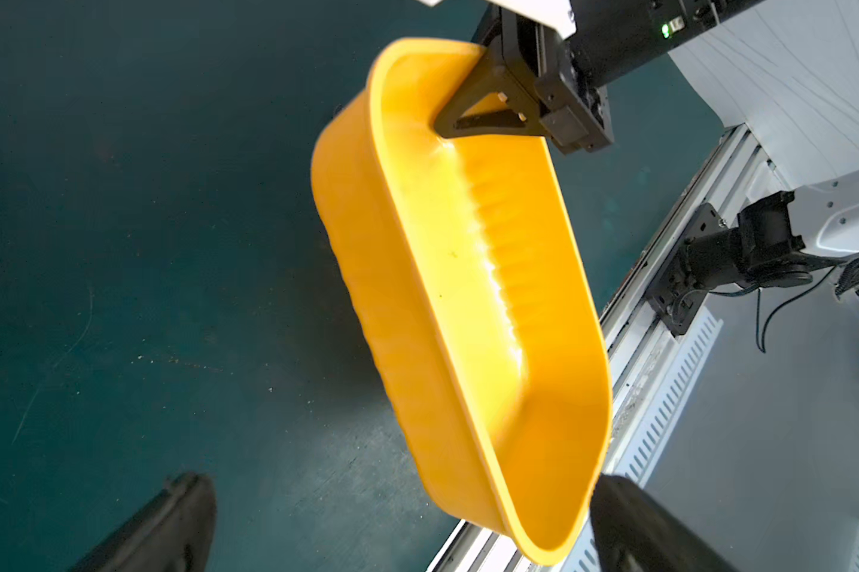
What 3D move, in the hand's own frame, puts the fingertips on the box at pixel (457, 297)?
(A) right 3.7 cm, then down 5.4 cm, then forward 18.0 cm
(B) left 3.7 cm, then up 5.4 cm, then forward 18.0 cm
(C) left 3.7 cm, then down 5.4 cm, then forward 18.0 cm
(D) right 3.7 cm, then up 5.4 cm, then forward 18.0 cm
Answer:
A
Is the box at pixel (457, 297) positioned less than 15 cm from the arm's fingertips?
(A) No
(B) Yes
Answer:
A
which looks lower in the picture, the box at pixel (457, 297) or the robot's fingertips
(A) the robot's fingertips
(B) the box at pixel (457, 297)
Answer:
A
